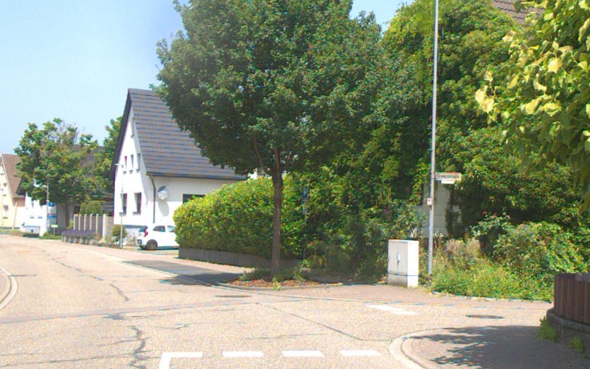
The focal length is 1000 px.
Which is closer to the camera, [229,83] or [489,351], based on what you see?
[489,351]

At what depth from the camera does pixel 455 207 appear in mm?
29338

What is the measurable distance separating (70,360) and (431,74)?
64.2ft

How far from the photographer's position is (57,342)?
1376 centimetres

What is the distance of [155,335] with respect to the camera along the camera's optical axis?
47.5ft

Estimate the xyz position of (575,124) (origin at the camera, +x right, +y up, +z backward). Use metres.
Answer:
(2.57, 0.52, -9.02)

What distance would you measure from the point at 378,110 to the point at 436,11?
713 cm

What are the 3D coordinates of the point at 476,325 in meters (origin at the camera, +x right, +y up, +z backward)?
(2.98, -2.21, -16.20)

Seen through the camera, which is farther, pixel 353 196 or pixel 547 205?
pixel 353 196

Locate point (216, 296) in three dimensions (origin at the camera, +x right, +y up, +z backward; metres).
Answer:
(-1.75, -2.38, -22.23)

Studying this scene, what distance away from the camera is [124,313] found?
18.1m

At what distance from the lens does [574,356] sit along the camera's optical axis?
11.7m

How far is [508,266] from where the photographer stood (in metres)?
23.8

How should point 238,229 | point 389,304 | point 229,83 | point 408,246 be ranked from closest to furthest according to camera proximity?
point 389,304 → point 229,83 → point 408,246 → point 238,229

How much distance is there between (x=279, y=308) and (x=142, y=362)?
7569mm

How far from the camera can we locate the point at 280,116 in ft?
78.7

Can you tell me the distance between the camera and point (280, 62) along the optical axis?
2402 centimetres

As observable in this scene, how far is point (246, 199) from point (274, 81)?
13.3m

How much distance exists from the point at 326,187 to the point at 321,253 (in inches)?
102

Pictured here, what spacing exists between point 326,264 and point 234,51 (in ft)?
33.1

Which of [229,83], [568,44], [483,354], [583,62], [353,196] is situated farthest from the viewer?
[353,196]

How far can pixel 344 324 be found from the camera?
16055 mm
